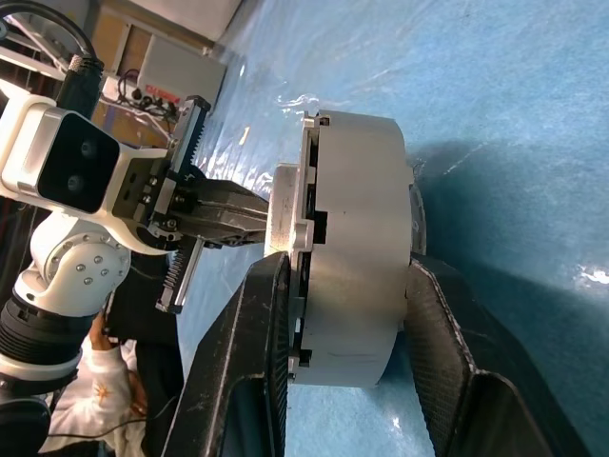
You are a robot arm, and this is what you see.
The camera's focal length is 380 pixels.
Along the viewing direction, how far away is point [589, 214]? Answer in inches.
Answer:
approximately 3.5 in
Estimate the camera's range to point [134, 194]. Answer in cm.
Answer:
approximately 19.1 cm
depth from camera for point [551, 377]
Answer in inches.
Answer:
approximately 3.5 in
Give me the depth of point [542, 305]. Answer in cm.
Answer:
approximately 9.4 cm
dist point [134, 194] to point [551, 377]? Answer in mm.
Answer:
approximately 184 mm
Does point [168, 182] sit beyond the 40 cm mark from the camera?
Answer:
no
